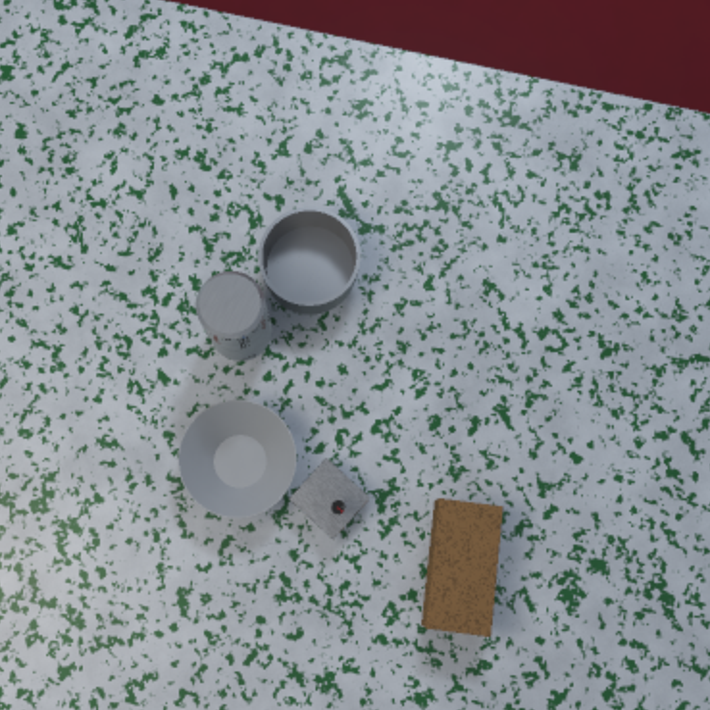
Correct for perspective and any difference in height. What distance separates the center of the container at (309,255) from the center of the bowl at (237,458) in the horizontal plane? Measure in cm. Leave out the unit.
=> 21.9
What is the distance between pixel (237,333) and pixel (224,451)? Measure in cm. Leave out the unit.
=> 15.5
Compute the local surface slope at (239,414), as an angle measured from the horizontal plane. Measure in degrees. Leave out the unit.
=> 49
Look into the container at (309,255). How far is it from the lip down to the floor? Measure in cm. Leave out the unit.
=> 4.4
